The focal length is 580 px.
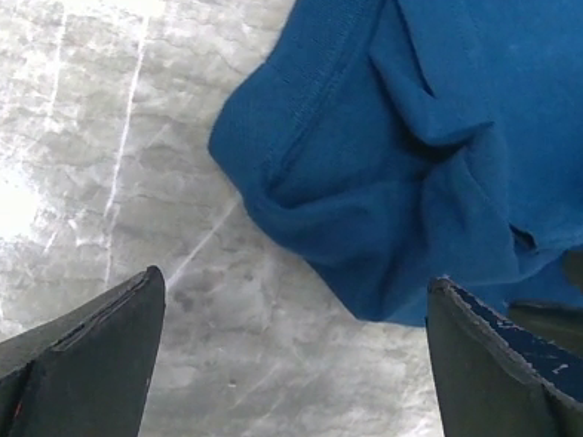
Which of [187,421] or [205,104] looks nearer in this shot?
[205,104]

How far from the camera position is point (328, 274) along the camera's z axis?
211 mm

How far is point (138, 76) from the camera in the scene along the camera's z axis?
0.18 meters

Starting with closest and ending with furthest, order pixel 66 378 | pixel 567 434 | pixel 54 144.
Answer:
1. pixel 567 434
2. pixel 66 378
3. pixel 54 144

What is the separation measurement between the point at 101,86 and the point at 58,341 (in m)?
0.11

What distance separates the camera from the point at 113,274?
19.8cm

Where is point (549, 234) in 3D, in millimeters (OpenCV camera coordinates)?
(95, 6, 210)

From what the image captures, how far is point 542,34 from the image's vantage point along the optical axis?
8.18 inches

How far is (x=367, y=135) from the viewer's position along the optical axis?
206 millimetres

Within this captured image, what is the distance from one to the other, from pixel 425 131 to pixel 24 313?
147 mm

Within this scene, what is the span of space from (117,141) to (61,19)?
3.9cm

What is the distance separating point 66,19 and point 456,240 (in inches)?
5.37

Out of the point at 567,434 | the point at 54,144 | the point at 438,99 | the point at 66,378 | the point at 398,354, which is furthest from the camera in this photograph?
the point at 398,354

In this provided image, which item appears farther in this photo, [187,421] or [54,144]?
[187,421]

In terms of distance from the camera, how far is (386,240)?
7.71 inches

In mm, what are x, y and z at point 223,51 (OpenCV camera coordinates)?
(-22, -55, 191)

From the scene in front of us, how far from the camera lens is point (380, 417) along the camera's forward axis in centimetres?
24.3

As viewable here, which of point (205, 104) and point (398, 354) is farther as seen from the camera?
point (398, 354)

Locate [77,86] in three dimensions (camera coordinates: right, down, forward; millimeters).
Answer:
(-66, -41, 181)

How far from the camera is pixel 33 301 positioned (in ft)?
0.63

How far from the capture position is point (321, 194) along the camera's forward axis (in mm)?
203

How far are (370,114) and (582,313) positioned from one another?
9.5 centimetres

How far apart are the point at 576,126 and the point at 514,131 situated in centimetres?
2.8
